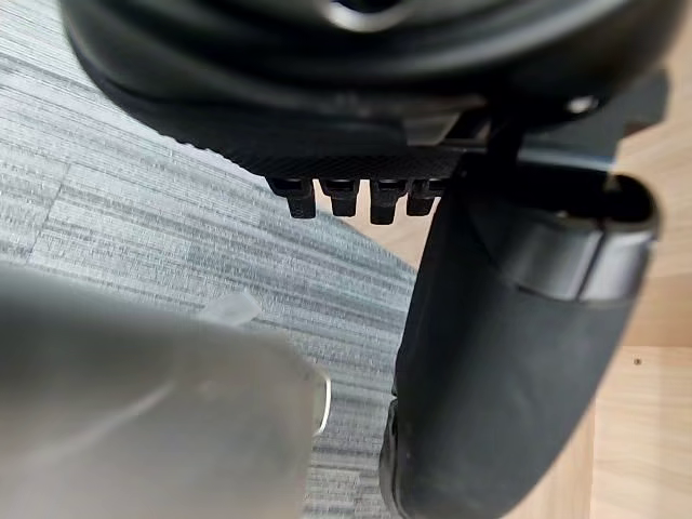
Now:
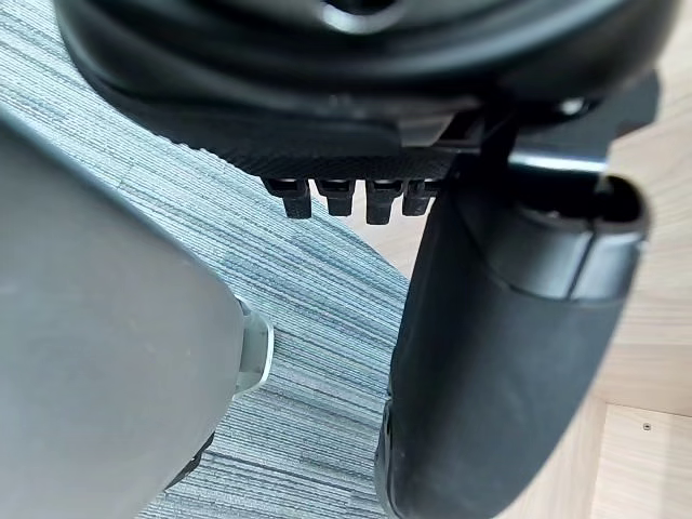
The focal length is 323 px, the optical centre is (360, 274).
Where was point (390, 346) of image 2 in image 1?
[379, 322]
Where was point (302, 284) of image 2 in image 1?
[277, 271]
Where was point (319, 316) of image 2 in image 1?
[301, 301]
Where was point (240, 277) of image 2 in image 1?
[209, 272]
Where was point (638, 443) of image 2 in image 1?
[630, 379]
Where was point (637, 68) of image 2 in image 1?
on the gripper
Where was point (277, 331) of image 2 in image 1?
[258, 323]
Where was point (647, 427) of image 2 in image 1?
[638, 362]
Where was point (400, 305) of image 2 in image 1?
[383, 278]
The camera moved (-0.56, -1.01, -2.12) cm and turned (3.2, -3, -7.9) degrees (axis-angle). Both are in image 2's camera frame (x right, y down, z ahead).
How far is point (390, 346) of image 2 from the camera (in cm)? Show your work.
Match in image 1: (379, 322)
Lens distortion: small
Corrected for the turn = (379, 322) rotated by (-3.2, 3, 7.9) degrees = (388, 344)
Disparity in x = 388 - 390 = -2 px, too small to triangulate
Depth by eye: about 56.2 cm
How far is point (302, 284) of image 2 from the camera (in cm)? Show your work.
Match in image 1: (277, 271)
Lens distortion: small
Corrected for the turn = (277, 271) rotated by (-3.2, 3, 7.9) degrees = (295, 279)
Disparity in x = 295 - 302 = -7 px, too small to triangulate
Depth by eye: about 51.2 cm
